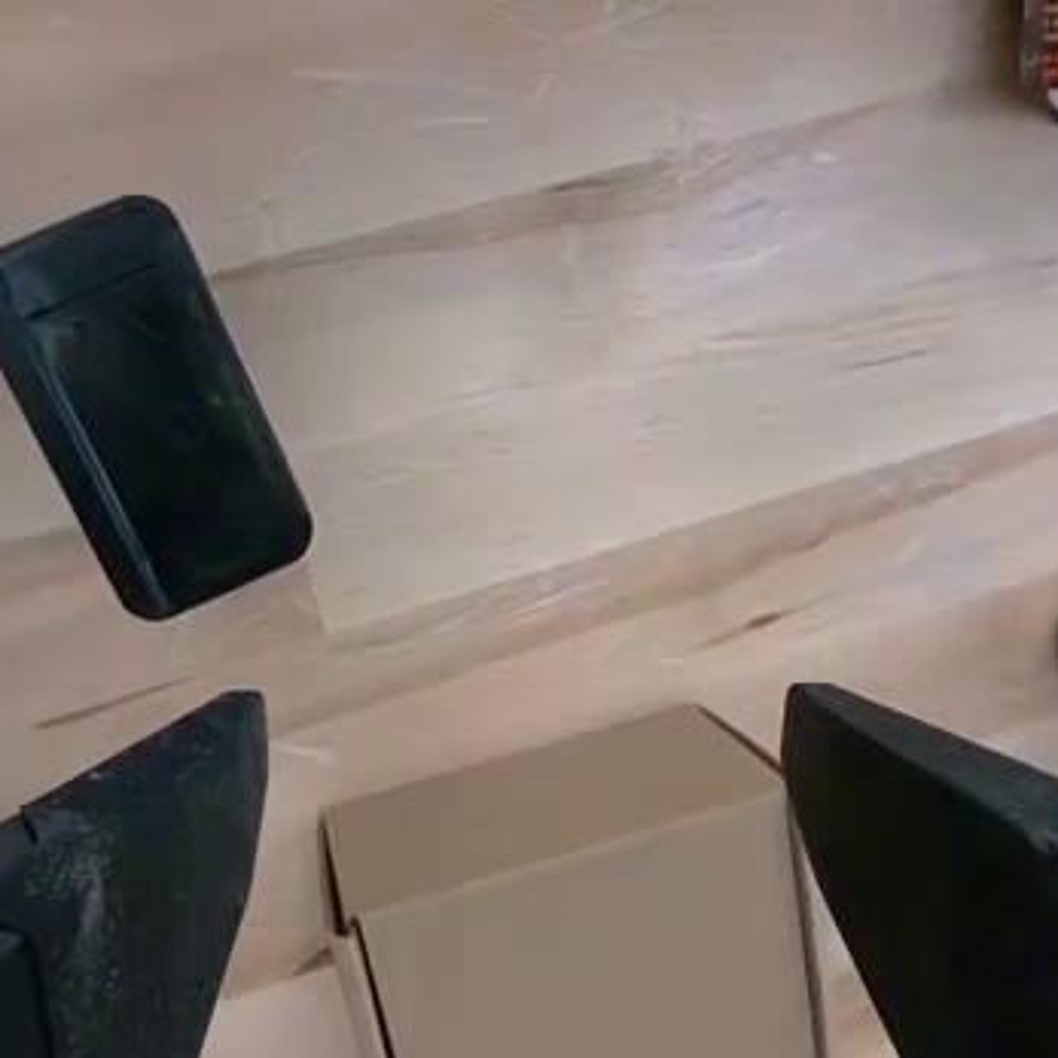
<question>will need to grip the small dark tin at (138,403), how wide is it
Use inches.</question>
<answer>1.2 inches</answer>
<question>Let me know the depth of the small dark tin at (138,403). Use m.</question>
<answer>0.143 meters</answer>
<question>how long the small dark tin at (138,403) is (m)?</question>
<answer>0.057 meters</answer>
